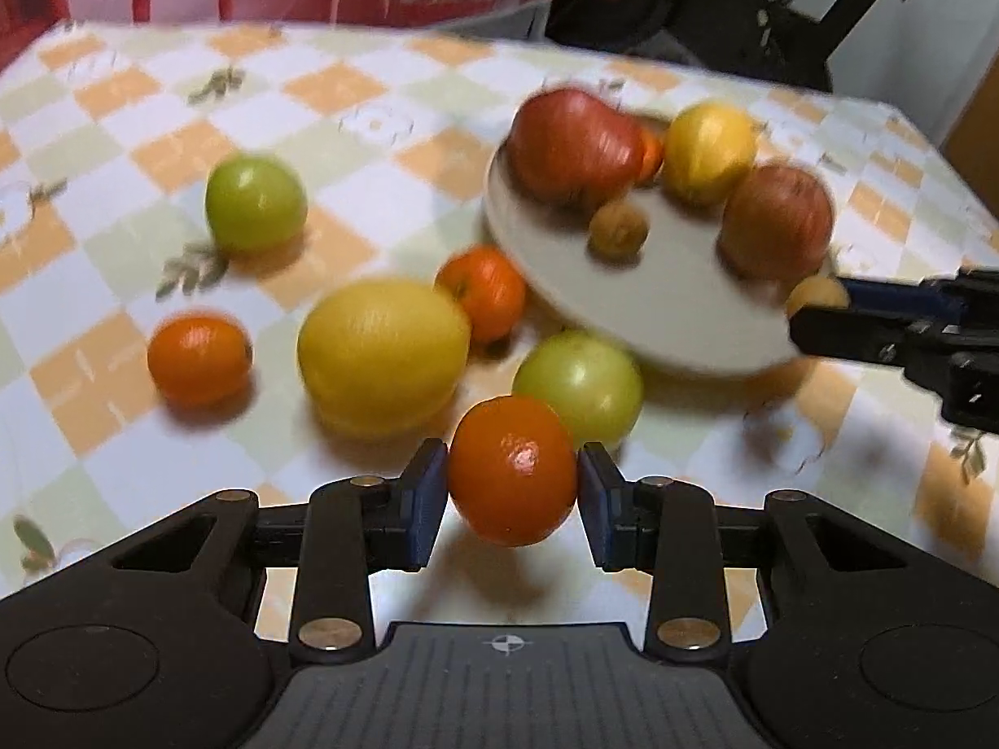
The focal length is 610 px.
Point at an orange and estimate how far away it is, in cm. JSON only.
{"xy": [512, 471], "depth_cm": 14.7}
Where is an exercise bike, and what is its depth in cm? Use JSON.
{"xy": [714, 8], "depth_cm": 115.6}
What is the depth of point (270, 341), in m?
0.238
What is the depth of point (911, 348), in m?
0.156
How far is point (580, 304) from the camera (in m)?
0.275
